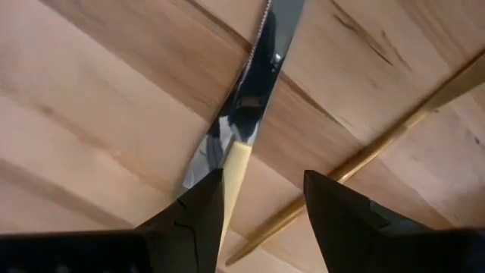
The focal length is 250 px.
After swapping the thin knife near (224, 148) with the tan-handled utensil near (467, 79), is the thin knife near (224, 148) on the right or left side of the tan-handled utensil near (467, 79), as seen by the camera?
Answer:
right
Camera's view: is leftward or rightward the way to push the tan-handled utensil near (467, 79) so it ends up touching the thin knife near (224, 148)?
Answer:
leftward
